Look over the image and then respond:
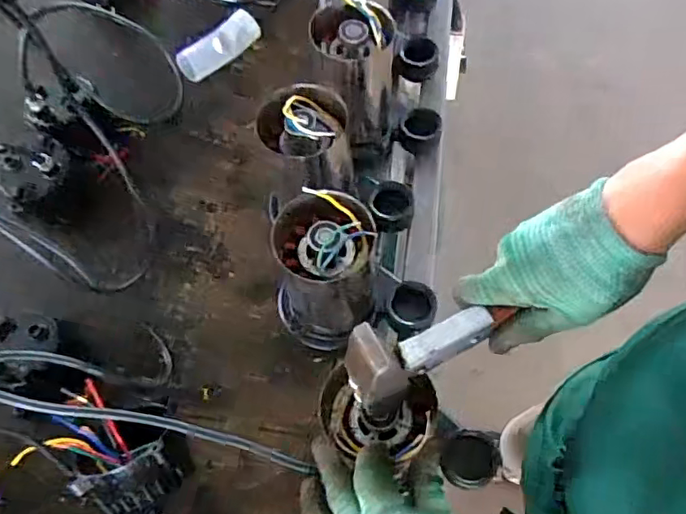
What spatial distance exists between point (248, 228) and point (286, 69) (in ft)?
0.867

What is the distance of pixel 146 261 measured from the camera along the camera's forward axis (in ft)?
2.212

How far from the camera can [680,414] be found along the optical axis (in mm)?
282

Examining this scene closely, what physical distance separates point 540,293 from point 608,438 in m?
0.100

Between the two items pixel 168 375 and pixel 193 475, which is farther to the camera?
pixel 168 375

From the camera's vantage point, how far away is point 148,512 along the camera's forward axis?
53.1cm

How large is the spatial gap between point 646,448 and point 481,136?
7.649ft

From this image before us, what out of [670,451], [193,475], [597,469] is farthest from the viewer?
[193,475]

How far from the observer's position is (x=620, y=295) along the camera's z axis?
1.159 ft

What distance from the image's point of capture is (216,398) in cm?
60.9

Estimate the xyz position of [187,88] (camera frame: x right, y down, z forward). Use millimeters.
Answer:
(-210, -227, 800)

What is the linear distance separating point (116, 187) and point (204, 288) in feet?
0.621

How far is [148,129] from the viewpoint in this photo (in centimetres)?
76.9

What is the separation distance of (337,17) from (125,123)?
30.9 cm

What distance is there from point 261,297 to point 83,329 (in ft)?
0.625

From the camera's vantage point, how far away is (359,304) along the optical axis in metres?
0.622

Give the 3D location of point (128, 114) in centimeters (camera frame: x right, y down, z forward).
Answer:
(-28.0, -18.5, 77.3)

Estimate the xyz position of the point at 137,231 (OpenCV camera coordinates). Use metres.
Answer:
(-0.243, -0.029, 0.690)

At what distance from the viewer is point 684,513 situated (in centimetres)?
26.3

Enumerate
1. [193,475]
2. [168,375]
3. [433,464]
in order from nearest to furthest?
1. [433,464]
2. [193,475]
3. [168,375]

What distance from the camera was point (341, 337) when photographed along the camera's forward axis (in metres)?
0.600

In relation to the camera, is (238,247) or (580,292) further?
(238,247)

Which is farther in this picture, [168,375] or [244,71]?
[244,71]
